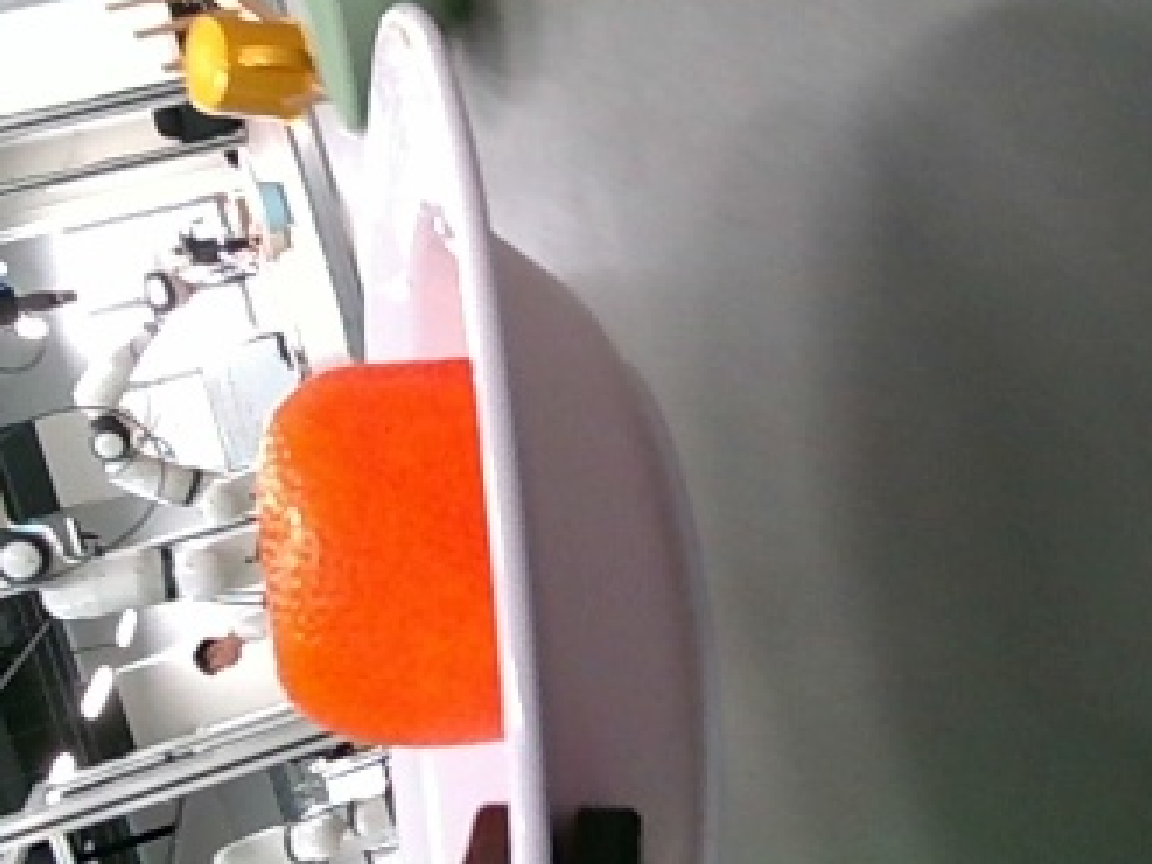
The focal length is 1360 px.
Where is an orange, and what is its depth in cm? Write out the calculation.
Pixel: (372, 473)
Endpoints: (358, 365), (390, 741)
Size in pixels = √((390 − 358)² + (741 − 365)²) = 377 px
Actual size ≈ 5.8 cm
Depth = focal length × actual size / size in pixels = 1360 × 5.8 / 377 = 20.9 cm
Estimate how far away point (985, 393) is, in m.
0.23
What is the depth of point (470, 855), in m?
0.15
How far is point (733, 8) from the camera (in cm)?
29.2
